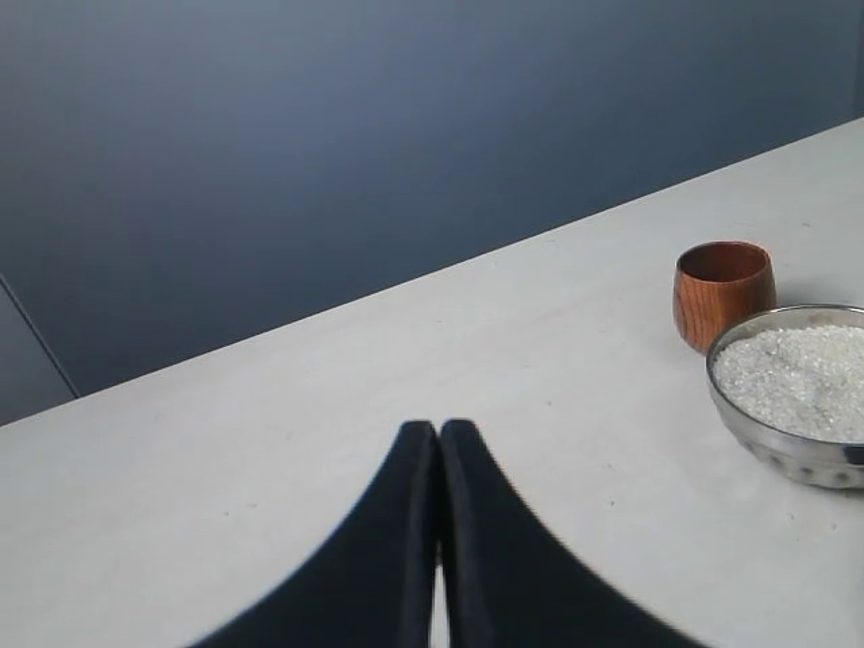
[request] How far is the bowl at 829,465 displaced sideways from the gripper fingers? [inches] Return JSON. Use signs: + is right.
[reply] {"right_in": 8.8}
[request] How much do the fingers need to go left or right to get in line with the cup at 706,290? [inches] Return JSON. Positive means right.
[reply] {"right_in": 8.3}
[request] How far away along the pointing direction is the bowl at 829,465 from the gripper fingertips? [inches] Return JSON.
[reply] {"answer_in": 8.6}
